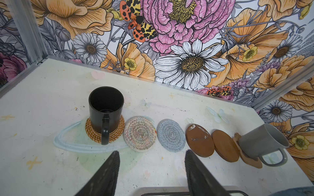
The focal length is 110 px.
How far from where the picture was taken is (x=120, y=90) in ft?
1.46

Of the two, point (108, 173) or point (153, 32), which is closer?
point (108, 173)

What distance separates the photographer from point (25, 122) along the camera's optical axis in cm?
27.4

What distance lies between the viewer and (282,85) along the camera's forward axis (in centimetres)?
62.1

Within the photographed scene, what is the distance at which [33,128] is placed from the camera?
0.889 feet

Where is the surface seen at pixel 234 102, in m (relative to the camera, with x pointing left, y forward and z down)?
(-0.527, 0.710, 0.047)

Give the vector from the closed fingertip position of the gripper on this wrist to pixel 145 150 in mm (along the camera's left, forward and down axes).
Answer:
(22, 221, 100)

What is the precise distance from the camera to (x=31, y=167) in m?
0.23

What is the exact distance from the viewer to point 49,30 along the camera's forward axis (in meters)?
0.41

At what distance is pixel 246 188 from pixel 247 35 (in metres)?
0.52

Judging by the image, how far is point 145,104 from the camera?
1.432ft

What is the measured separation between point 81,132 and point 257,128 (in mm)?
587

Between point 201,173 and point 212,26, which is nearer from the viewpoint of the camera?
point 201,173

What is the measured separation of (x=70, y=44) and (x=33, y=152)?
378mm

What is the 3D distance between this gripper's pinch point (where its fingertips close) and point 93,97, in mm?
238

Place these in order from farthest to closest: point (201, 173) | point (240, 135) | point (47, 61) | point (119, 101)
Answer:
point (240, 135) → point (47, 61) → point (119, 101) → point (201, 173)

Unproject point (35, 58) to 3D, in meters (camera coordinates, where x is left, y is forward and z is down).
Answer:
(0.469, 0.439, -0.135)

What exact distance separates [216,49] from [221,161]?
1.352 ft

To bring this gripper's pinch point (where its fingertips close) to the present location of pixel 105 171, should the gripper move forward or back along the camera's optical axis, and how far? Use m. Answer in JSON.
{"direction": "back", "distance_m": 0.024}

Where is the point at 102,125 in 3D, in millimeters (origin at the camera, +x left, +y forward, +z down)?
(110, 243, 65)

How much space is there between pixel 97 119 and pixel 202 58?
483 millimetres

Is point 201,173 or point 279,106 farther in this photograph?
point 279,106

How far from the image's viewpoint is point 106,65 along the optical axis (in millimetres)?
516

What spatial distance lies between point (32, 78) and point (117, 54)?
0.29 m

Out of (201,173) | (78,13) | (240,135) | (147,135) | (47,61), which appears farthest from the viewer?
(240,135)

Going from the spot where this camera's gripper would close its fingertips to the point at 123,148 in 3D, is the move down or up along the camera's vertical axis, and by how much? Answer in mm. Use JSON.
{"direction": "down", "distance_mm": 90}

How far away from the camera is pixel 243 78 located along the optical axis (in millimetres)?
594
